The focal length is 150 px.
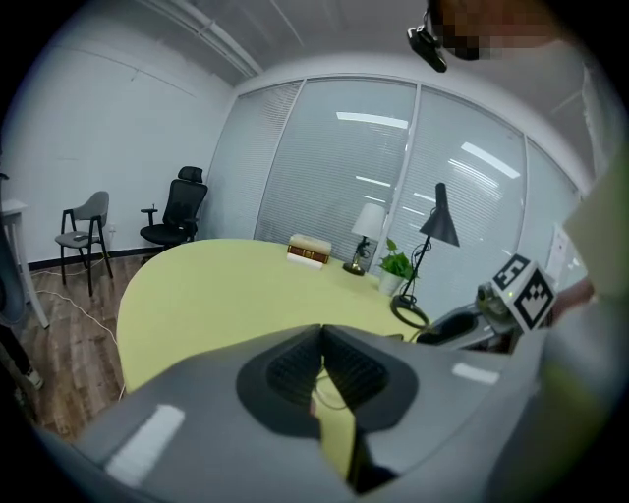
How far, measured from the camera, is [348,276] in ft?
2.295

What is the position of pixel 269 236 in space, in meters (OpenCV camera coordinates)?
(-0.432, -0.126, 1.288)

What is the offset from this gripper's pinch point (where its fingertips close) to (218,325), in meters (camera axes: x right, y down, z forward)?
(-0.180, 0.078, 0.103)

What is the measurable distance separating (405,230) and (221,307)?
3.498ft

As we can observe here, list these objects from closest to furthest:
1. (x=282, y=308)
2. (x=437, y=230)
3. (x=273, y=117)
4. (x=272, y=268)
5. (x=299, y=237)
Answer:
1. (x=282, y=308)
2. (x=437, y=230)
3. (x=272, y=268)
4. (x=299, y=237)
5. (x=273, y=117)

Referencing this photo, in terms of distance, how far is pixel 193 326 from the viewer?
186 mm

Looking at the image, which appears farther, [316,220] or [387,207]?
[316,220]

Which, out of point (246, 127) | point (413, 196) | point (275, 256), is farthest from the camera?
point (246, 127)

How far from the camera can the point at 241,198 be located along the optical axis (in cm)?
138.9

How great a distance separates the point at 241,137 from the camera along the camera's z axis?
1350 millimetres

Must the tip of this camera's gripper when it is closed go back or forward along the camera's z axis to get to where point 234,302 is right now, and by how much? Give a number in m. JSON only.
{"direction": "forward", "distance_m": 0.176}

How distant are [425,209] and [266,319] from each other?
1104 millimetres

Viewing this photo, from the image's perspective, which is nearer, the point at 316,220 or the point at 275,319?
the point at 275,319

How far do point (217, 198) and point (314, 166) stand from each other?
125.1 centimetres

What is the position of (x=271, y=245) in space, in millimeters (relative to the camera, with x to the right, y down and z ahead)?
(-271, -31, 846)

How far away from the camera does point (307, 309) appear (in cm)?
34.3

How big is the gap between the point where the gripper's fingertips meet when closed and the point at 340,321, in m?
0.254

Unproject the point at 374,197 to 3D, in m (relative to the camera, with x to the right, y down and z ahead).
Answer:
(0.399, -0.369, 0.972)

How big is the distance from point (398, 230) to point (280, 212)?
0.940 metres

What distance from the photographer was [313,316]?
0.323 meters

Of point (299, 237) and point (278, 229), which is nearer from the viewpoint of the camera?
point (299, 237)

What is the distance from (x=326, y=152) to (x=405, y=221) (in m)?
0.795

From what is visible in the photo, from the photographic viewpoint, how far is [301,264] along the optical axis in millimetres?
654

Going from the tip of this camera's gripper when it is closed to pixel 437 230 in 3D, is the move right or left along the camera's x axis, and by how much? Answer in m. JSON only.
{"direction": "right", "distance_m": 0.349}

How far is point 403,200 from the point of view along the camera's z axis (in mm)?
910

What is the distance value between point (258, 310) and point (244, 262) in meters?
0.261

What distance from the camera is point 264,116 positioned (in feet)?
4.027
